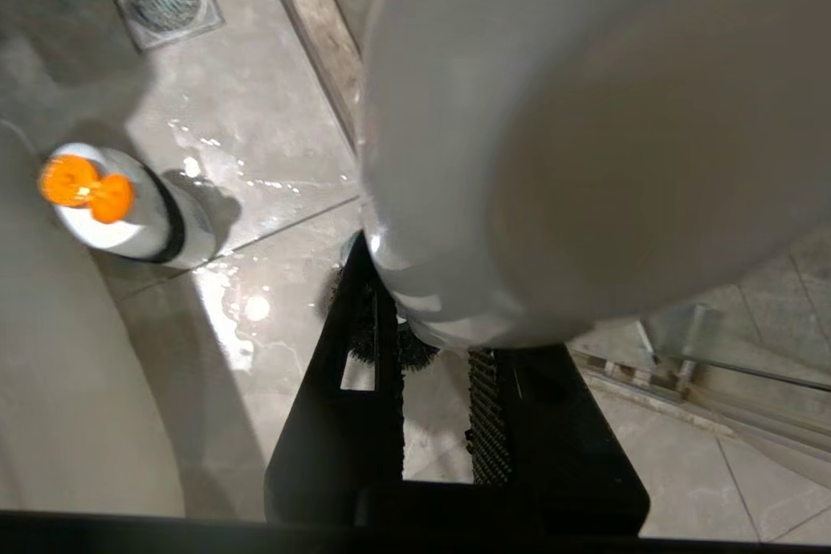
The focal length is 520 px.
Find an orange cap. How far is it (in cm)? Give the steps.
Location: (72, 187)
Edge pixels: (79, 206), (95, 167)
Size in the image = sqrt((95 - 79)^2 + (206 - 167)^2) = 42 px
Actual size ≈ 2.5 cm
Depth = focal length * actual size / size in the image = 520 * 2.5 / 42 = 31.0 cm
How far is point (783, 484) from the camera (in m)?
0.64
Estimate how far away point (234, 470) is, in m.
0.56
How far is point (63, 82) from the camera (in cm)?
54.0
